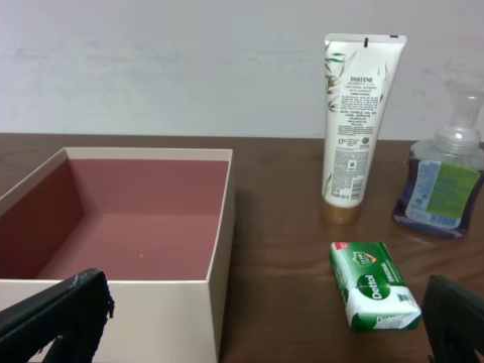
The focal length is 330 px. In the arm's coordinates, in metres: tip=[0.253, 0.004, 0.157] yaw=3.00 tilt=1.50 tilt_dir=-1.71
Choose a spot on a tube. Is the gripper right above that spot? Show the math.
Tube: at (361, 55)
Going straight down, the gripper lands: below the picture
Gap right in the picture: about 0.096 m
Gap up in the picture: about 0.268 m
Picture right, in the arm's axes = (cos(yaw), sin(yaw)) = (cos(3.00), sin(3.00)) = (-0.990, 0.141)
Picture up, in the arm's axes = (-sin(yaw), cos(yaw)) = (-0.141, -0.990)
Move = gap right * picture right + gap up * picture up = 0.096 * (-0.990, 0.141) + 0.268 * (-0.141, -0.990) = (-0.133, -0.252) m
Target = tip + move = (0.253, 0.004) + (-0.133, -0.252) = (0.120, -0.248) m
Distance to move = sqrt((-0.133)^2 + (-0.252)^2) = 0.285 m
Lined up (within 0.02 m)? 0.285 >= 0.02, so no
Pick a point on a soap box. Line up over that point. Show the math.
Soap box: at (381, 307)
Going straight down, the gripper lands: below the picture
Gap right in the picture: about 0.092 m
Gap up in the picture: about 0.115 m
Picture right, in the arm's axes = (cos(yaw), sin(yaw)) = (cos(3.00), sin(3.00)) = (-0.990, 0.141)
Picture up, in the arm's axes = (-sin(yaw), cos(yaw)) = (-0.141, -0.990)
Move = gap right * picture right + gap up * picture up = 0.092 * (-0.990, 0.141) + 0.115 * (-0.141, -0.990) = (-0.107, -0.101) m
Target = tip + move = (0.253, 0.004) + (-0.107, -0.101) = (0.146, -0.097) m
Distance to move = sqrt((-0.107)^2 + (-0.101)^2) = 0.147 m
Already lined up (within 0.02 m)? 0.147 >= 0.02, so no
